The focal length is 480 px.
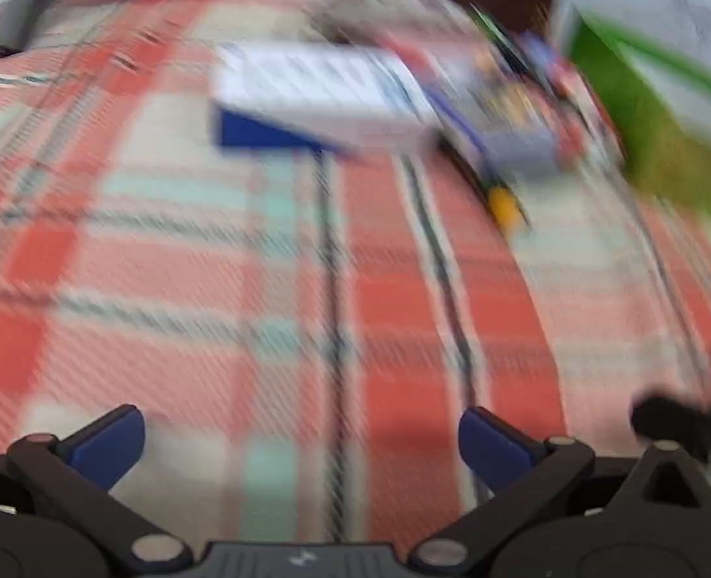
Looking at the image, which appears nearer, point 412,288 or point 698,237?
point 412,288

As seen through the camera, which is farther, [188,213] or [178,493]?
[188,213]

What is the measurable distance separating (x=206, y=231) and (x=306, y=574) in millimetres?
175

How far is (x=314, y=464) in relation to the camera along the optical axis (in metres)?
0.150

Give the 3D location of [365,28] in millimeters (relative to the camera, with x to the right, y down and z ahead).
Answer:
(12, -198, 331)

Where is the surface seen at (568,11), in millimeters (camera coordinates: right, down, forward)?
(265, -329, 471)

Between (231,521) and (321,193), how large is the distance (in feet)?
0.531

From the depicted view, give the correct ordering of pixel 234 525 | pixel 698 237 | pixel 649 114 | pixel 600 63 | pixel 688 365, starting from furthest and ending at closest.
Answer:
pixel 600 63, pixel 698 237, pixel 649 114, pixel 688 365, pixel 234 525

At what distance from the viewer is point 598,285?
0.230 meters

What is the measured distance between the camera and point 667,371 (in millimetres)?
201

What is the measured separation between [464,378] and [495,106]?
174mm

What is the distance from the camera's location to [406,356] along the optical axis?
0.184m

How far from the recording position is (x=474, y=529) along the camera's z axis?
6.6 cm

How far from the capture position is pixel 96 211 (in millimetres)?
201

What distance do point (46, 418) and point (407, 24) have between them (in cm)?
35.1

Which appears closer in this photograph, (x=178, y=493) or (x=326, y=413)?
(x=178, y=493)

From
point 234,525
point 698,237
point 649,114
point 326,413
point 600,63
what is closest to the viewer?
point 234,525

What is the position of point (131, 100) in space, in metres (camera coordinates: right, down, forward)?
(-0.138, -0.121, 0.265)

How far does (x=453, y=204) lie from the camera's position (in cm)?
25.4

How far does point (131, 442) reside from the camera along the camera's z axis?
117mm

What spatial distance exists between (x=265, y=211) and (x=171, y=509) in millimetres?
140

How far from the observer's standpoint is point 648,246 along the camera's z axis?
10.43 inches

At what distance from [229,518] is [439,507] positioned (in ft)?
0.224
